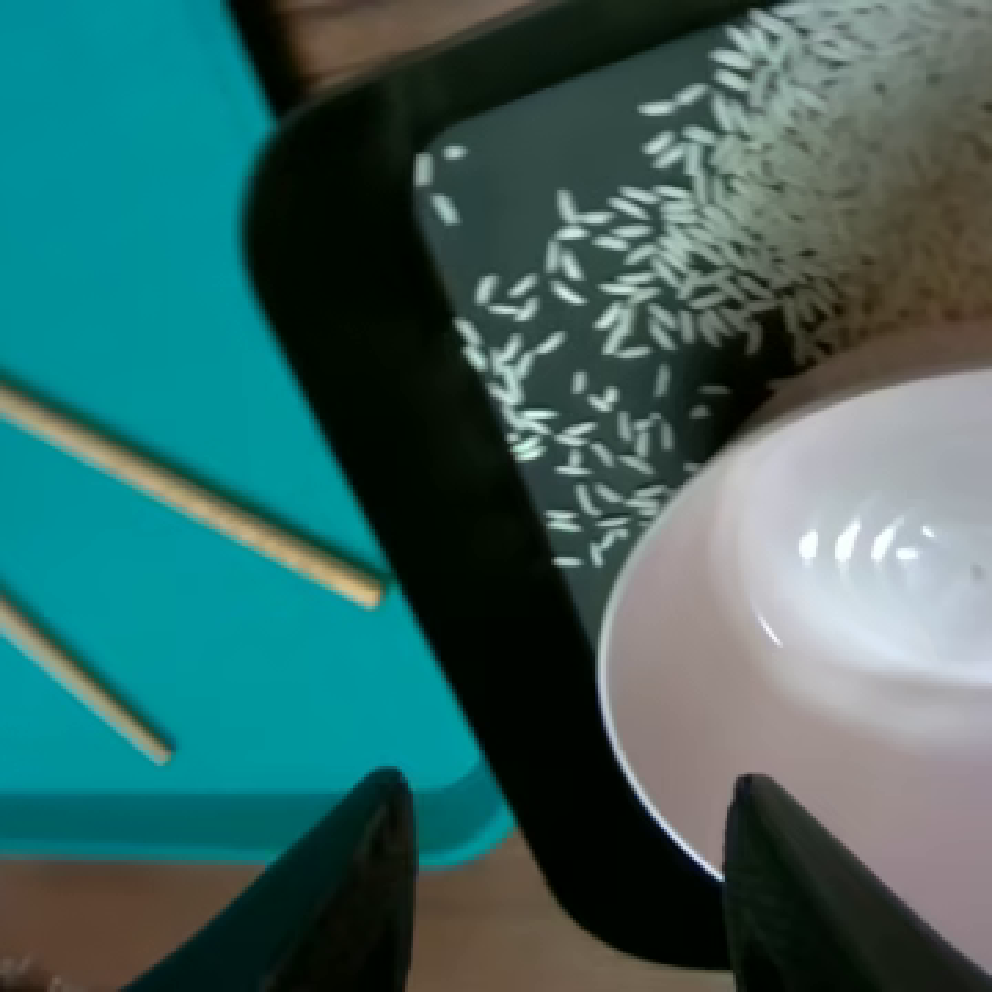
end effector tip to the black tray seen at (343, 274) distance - 0.104 metres
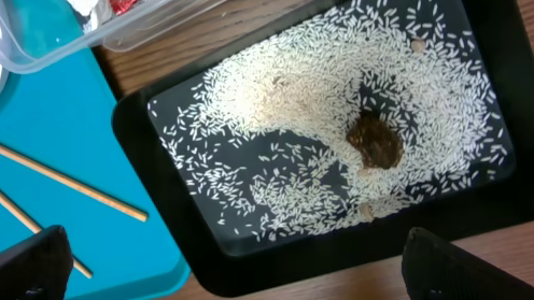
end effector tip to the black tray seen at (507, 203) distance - 0.251 metres
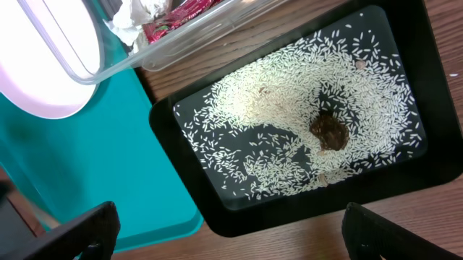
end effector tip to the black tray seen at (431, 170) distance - 0.257 metres
